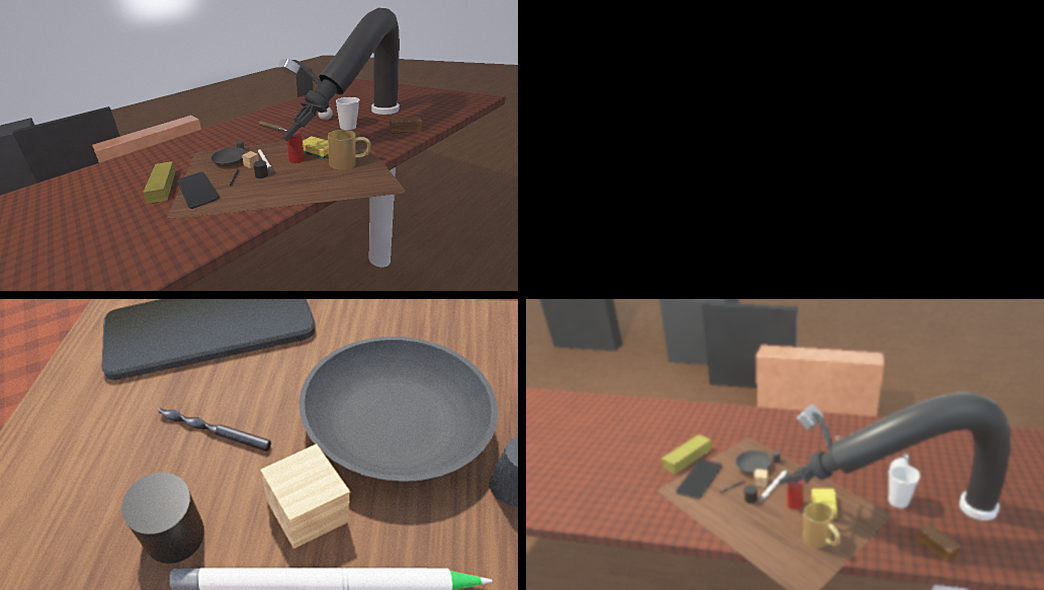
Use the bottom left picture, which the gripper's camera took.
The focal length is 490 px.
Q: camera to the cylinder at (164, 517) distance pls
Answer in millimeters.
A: 226 millimeters
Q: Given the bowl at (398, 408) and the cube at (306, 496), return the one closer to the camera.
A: the cube
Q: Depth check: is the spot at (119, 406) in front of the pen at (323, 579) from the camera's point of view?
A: nope
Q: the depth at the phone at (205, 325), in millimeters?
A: 344 millimeters
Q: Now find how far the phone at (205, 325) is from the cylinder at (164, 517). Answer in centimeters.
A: 16.7 centimeters
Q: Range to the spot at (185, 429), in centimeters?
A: 30.0 centimeters
